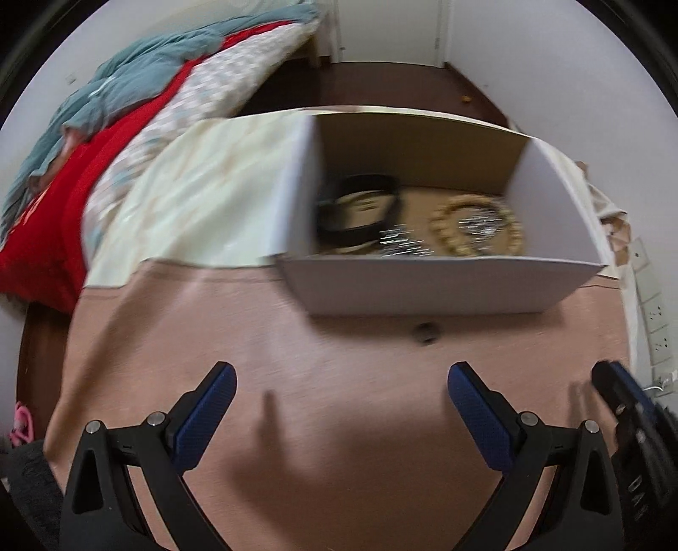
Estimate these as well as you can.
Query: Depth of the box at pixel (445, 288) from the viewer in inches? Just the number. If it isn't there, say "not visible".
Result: 4.6
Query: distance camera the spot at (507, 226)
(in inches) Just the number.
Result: 7.1
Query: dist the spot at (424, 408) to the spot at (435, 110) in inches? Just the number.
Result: 57.1
